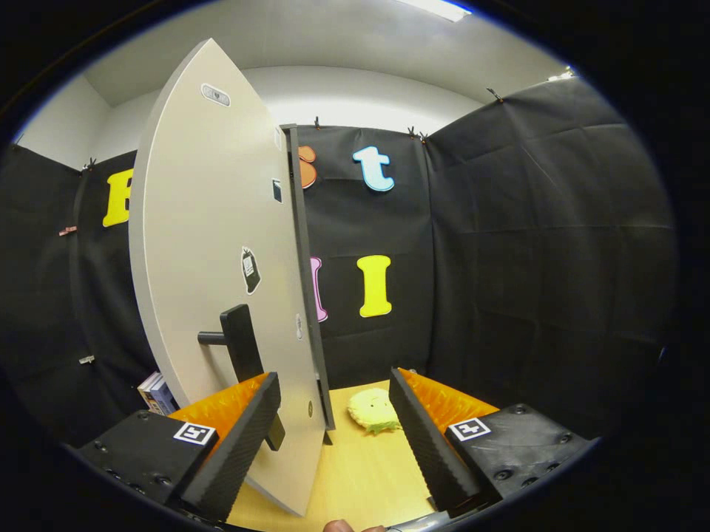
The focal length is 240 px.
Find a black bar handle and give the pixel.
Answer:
(240, 344)

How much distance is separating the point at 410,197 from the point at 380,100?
0.730 metres

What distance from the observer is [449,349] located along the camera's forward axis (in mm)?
1065

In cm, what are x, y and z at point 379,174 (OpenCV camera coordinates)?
(11.9, -48.6, 105.3)

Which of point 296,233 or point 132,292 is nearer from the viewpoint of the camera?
point 296,233

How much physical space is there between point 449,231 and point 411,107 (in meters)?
0.931

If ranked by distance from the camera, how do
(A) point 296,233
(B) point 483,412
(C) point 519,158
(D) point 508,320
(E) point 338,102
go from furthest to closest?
(E) point 338,102 → (D) point 508,320 → (C) point 519,158 → (A) point 296,233 → (B) point 483,412

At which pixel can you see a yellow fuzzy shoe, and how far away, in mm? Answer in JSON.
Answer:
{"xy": [374, 411], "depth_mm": 593}

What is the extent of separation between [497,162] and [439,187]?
378mm

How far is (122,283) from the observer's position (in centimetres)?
64.5

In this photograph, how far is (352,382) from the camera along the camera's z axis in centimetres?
106.3

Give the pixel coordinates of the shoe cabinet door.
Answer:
(207, 259)

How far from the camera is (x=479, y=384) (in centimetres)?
86.6

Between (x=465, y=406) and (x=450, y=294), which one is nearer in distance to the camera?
(x=465, y=406)

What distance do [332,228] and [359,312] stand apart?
1.428 ft

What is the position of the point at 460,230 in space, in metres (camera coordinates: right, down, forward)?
(0.469, -0.184, 0.996)

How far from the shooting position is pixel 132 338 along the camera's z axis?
2.133ft

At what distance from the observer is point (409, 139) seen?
3.673 feet

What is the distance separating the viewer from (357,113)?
1.052 metres

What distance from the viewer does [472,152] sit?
836 millimetres
